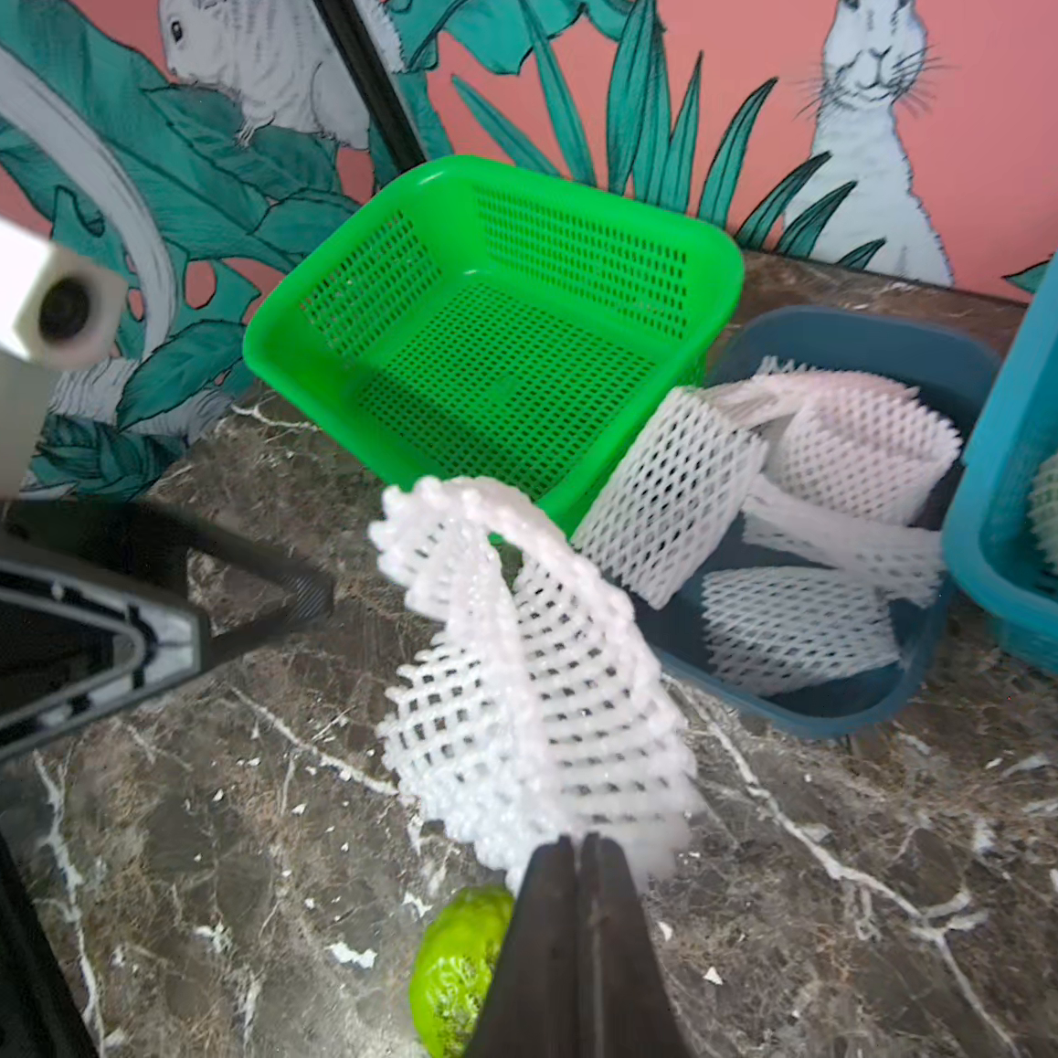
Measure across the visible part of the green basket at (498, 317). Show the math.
Actual size ≈ 26.0 cm
Opposite edges: (373, 471), (604, 192)
Size in the image = √((604 − 373)² + (471 − 192)²) = 362 px
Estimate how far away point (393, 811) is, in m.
0.383
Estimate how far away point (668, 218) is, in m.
0.426
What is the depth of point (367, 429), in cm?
54.8
